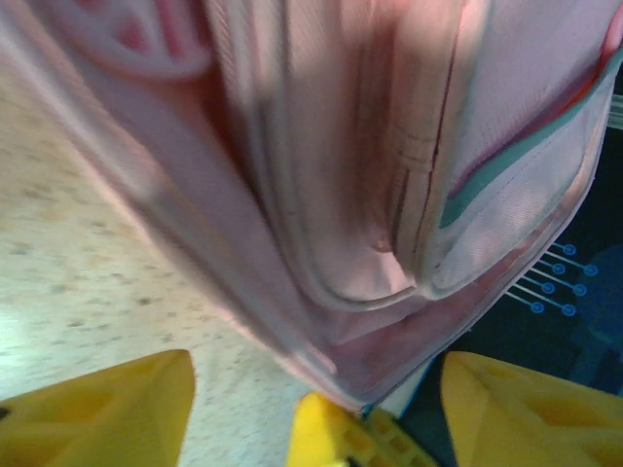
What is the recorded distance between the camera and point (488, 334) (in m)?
0.633

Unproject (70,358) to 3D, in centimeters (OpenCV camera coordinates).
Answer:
(-8.1, 4.2, 12.6)

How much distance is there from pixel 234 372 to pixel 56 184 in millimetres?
134

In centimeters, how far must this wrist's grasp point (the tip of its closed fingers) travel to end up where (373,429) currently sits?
9.0

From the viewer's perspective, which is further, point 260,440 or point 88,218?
point 260,440

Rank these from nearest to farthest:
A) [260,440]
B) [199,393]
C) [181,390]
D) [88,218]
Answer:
[181,390], [88,218], [199,393], [260,440]

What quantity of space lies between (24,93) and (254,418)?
0.216 meters

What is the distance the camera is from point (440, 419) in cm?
61.4

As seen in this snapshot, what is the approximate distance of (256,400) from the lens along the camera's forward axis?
0.230 metres

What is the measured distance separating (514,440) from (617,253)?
69.5 centimetres

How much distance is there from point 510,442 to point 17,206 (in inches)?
4.79

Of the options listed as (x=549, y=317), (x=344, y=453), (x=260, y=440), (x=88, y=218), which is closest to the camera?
(x=88, y=218)

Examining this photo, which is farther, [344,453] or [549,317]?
[549,317]

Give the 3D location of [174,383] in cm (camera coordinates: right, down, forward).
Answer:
(-3.0, 3.3, 8.2)

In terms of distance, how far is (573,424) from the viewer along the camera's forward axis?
6.7 cm

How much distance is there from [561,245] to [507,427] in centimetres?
68.6

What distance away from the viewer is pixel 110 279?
12.5 cm

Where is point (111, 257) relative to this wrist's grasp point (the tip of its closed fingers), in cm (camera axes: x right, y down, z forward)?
(-6.6, -2.6, 2.9)

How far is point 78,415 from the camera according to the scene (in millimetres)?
71

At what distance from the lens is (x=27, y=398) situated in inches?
2.65

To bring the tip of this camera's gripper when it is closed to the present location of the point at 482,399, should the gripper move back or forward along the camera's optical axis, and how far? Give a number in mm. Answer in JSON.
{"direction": "back", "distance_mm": 22}

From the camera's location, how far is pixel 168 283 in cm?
14.4

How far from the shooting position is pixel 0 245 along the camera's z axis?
0.321 feet

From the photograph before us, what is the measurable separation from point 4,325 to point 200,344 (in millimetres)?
79

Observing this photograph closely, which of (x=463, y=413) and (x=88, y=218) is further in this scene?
(x=88, y=218)

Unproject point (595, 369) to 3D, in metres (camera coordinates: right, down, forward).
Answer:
(0.420, 0.202, 0.554)

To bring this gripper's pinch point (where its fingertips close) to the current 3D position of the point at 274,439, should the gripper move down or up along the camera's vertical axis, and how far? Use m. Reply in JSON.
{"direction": "down", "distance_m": 0.116}
